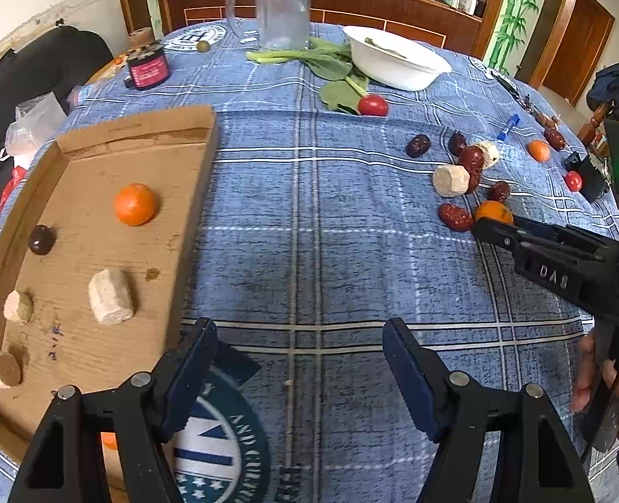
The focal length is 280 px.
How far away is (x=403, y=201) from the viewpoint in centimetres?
21.7

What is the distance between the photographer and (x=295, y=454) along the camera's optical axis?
0.127 meters

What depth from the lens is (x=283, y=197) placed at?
213mm

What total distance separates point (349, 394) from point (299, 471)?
0.180ft

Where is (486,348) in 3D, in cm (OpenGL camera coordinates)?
(12.5, -6.9, -16.2)

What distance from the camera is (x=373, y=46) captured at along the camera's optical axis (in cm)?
25.1

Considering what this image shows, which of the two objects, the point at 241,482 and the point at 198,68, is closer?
the point at 241,482

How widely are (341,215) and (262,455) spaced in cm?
17.1

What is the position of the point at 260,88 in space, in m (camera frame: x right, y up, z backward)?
(-0.058, 0.194, -0.291)

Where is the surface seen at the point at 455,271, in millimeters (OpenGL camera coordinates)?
(108, -15, -188)

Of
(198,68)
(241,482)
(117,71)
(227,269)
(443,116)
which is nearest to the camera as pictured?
(241,482)

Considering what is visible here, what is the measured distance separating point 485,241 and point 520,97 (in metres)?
0.465

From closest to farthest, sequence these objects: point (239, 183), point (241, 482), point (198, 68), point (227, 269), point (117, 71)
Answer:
point (241, 482)
point (227, 269)
point (239, 183)
point (198, 68)
point (117, 71)

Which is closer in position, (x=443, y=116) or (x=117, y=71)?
(x=443, y=116)

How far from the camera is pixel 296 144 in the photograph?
0.243m

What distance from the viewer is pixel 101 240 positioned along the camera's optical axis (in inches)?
7.08

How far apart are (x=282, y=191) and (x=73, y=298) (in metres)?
0.186

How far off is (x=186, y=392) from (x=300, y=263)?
0.121m

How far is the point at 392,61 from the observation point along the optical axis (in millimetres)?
262

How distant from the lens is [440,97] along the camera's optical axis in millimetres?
316

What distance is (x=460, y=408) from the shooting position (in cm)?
6.1

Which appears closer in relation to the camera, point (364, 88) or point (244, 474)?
point (244, 474)

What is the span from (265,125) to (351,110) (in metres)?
0.088
